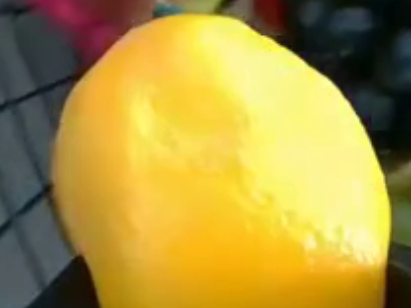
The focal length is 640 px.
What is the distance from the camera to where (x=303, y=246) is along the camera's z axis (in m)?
0.08

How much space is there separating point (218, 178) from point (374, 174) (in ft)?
0.08

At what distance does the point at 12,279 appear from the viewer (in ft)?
0.86

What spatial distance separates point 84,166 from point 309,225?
30mm

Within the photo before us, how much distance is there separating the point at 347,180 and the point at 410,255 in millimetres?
15

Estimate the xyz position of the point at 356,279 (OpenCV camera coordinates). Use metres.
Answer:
(0.019, 0.016, 0.083)

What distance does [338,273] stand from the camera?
8.2 cm

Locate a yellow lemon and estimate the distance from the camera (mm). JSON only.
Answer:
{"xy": [222, 234], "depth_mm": 79}

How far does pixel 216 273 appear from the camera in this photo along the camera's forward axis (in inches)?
3.12

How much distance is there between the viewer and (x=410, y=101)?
169mm

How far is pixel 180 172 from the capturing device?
0.262 feet

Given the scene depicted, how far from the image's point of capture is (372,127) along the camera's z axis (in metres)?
0.17

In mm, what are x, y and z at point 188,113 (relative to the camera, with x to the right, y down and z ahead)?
(-2, -5, 81)

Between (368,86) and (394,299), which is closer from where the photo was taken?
(394,299)

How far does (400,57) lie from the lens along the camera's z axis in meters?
0.16

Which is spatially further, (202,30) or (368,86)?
(368,86)
